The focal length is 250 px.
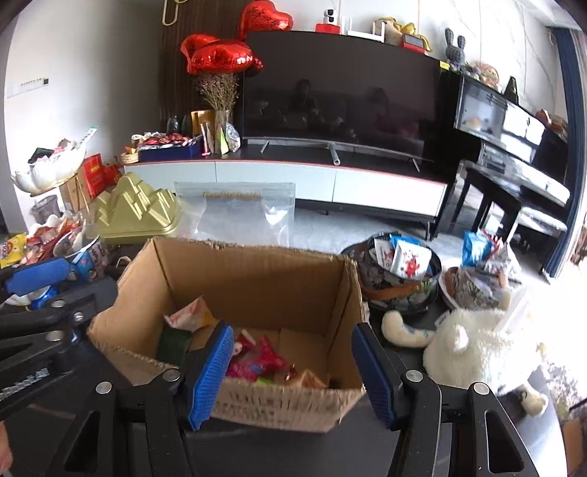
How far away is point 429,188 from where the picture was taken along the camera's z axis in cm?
123.4

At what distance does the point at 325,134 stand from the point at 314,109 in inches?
6.91

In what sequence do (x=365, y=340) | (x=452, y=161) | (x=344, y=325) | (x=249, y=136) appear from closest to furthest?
(x=365, y=340) → (x=344, y=325) → (x=452, y=161) → (x=249, y=136)

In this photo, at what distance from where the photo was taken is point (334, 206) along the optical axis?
4.475ft

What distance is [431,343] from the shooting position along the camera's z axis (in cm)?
29.5

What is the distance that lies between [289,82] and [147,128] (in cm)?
254.3

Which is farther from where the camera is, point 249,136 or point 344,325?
point 249,136

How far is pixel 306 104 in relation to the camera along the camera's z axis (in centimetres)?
131.8

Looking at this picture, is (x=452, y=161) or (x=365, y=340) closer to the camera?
(x=365, y=340)

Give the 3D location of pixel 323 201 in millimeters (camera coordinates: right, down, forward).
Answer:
(166, -205, 1350)

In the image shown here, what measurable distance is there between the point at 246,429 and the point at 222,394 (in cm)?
12.2

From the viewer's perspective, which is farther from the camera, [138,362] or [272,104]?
[272,104]

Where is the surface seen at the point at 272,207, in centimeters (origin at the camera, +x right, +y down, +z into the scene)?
(-3.3, -4.9, 38.6)

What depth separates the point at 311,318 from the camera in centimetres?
31.1

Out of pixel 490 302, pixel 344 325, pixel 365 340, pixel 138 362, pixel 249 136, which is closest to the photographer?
pixel 365 340

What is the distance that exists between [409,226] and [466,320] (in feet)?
4.596

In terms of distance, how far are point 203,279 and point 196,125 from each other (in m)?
1.414

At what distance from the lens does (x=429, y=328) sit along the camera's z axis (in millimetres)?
353

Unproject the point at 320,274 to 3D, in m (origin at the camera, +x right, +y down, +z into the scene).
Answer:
(0.030, 0.040, 0.268)

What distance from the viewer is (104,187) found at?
1.957 meters

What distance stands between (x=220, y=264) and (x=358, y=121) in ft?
4.603

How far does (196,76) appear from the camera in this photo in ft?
4.072

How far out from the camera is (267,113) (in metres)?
1.358
